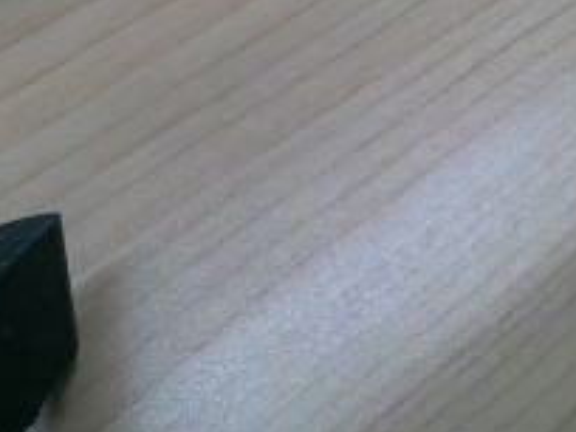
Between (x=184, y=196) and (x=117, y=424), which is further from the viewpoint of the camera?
(x=184, y=196)

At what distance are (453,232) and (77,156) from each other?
9.1 centimetres

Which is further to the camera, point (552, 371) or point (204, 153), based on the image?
point (204, 153)

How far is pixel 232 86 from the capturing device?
6.16 inches

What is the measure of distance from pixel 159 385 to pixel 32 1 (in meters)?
0.12

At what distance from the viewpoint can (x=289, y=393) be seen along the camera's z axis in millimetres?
124

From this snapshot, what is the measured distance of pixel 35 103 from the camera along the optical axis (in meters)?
0.16

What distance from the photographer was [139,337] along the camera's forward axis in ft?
0.42

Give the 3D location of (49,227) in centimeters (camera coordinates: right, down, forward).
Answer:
(-3.5, 0.2, 9.0)

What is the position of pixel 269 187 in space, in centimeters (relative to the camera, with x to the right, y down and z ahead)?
(-0.4, -0.7, 14.3)

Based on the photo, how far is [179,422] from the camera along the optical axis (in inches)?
4.80

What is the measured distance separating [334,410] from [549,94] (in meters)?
0.09

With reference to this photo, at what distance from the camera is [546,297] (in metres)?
0.13

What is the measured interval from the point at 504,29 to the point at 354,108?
0.05 metres

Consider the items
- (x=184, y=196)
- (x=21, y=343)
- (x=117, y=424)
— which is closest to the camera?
(x=21, y=343)

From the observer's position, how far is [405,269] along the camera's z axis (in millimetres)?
133

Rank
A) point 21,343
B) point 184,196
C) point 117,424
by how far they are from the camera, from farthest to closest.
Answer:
1. point 184,196
2. point 117,424
3. point 21,343

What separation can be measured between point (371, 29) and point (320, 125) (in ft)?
0.11

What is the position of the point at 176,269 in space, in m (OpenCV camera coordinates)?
(-0.024, 0.012, 0.136)

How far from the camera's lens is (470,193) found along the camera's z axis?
141mm

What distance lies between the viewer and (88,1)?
17.1cm

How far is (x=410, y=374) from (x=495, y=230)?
1.50 inches

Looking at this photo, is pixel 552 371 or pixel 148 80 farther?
pixel 148 80
